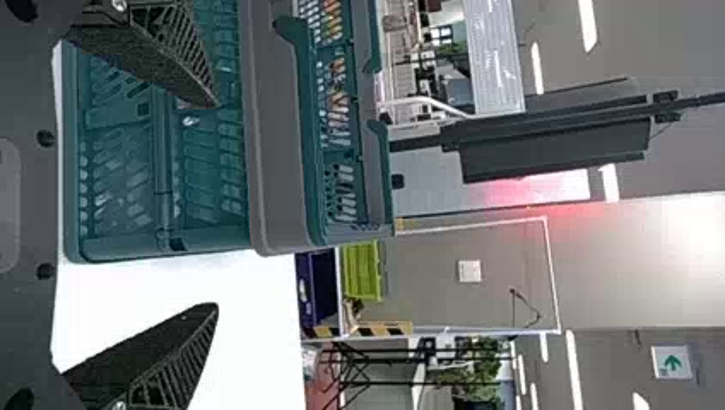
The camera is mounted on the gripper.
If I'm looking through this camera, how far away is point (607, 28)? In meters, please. ~3.556 meters
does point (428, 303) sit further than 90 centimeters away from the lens yes
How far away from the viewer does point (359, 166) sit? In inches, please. ~22.4 inches
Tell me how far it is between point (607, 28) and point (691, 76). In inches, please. ~54.4 inches
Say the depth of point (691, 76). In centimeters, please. ~246.9 centimeters
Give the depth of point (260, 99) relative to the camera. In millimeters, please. ~288 millimeters
